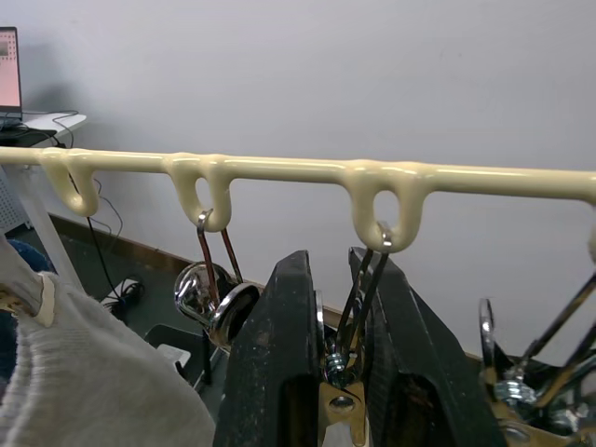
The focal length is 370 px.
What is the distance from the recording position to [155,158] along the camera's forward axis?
0.320 feet

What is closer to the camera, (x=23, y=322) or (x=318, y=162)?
(x=318, y=162)

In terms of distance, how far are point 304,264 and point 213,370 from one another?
97.5 centimetres

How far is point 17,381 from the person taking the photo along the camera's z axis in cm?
13.3

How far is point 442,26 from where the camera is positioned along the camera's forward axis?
0.633m

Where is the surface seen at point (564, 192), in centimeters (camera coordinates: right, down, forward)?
(5.1, -0.6, 6.8)

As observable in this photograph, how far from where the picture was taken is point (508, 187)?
0.069 m

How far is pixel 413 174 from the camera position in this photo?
0.246 ft

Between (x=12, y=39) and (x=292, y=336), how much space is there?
1.257 meters

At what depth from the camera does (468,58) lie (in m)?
0.638

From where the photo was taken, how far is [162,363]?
0.207 meters

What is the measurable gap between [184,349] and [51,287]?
90.8 cm

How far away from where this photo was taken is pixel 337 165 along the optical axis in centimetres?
8.0

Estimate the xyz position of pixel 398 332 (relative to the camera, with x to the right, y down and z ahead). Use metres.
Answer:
(0.018, 0.020, 0.066)

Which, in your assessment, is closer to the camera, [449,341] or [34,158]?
[449,341]

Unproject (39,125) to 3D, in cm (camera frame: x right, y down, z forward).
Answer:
(-69.6, -25.9, 95.7)

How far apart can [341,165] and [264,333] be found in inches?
1.52

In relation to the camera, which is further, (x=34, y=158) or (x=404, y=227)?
(x=34, y=158)

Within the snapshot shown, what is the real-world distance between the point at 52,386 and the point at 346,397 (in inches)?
4.96

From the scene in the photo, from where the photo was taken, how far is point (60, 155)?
0.337ft
